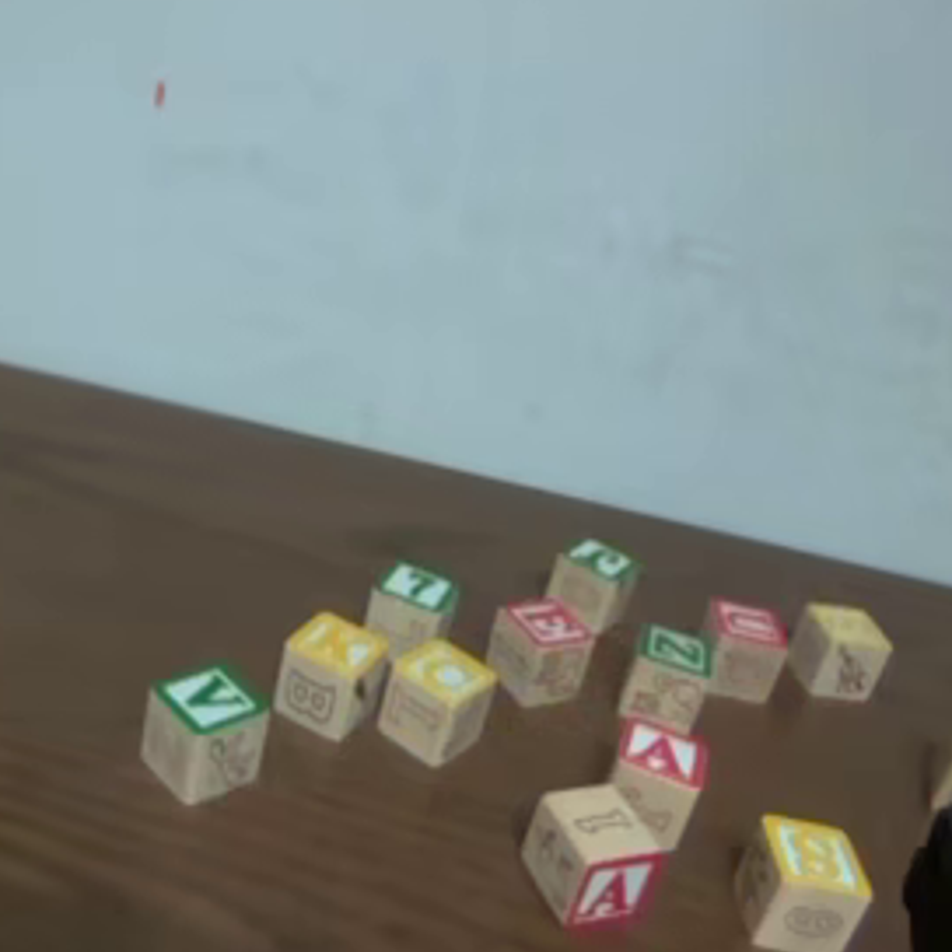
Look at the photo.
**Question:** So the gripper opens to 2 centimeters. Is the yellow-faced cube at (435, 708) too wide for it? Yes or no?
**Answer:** yes

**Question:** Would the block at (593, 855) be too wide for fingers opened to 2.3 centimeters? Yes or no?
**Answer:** yes

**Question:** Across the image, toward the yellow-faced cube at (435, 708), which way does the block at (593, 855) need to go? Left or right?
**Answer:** left

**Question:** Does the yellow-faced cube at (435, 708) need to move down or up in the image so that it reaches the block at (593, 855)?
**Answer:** down

